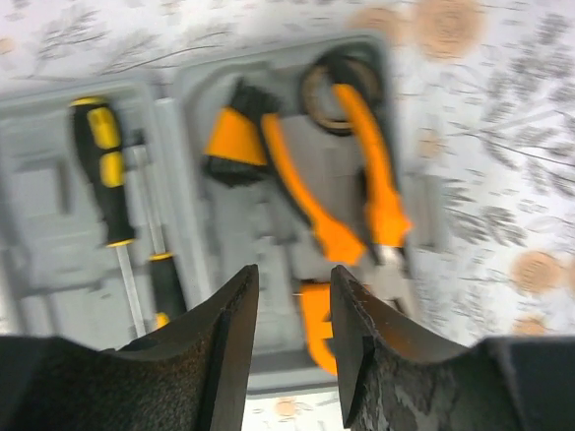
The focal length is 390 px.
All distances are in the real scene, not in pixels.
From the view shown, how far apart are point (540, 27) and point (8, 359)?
10.94 inches

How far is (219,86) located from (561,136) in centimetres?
20.6

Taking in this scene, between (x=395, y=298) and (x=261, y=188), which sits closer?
(x=395, y=298)

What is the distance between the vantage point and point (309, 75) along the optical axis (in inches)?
8.53

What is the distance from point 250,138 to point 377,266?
101 millimetres

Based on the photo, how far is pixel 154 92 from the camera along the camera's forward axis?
234 millimetres

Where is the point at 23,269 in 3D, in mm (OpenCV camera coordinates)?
(-174, 35, 253)

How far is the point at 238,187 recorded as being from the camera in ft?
0.752

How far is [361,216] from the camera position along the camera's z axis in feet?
0.733

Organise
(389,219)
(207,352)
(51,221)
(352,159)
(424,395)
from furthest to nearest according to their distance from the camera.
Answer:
1. (51,221)
2. (352,159)
3. (389,219)
4. (207,352)
5. (424,395)

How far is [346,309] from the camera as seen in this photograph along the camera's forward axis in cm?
9.9

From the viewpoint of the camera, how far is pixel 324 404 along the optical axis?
256 mm

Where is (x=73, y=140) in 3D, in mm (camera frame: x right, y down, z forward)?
(-124, -44, 226)

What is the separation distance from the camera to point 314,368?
23.4cm

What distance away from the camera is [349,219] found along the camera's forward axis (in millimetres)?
223

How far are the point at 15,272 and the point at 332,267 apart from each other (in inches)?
8.15

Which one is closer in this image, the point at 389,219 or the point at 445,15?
the point at 389,219

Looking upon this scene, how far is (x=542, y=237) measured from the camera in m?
0.233

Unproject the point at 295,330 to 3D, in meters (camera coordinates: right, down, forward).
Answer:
(0.005, 0.071, 0.236)

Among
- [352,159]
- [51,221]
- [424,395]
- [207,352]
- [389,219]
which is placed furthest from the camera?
[51,221]

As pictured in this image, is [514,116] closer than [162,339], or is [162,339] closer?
[162,339]

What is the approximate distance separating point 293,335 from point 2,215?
204 millimetres

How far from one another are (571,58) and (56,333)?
35.5cm
